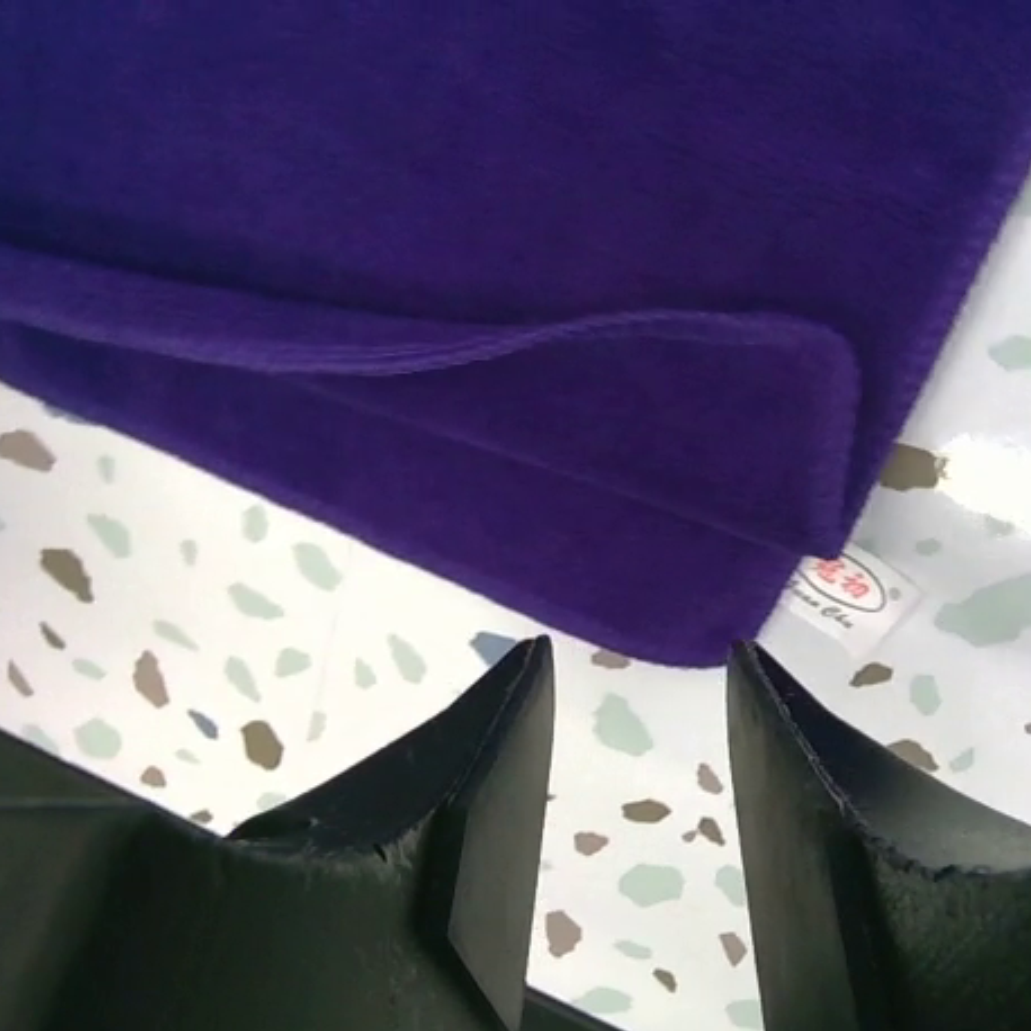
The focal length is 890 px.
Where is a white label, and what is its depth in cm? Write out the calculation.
Location: (849, 597)
Opposite edges: (788, 584), (886, 635)
Size in pixels = sqrt((886 - 788)^2 + (635 - 584)^2) = 110 px
Physical size: about 2.6 cm
Distance from the camera = focal length * physical size / size in pixels = 890 * 2.6 / 110 = 21.0 cm
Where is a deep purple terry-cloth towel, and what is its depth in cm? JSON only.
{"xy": [566, 298], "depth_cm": 18.7}
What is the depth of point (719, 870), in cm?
25.3
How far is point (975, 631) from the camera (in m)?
0.204
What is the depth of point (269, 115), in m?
0.186
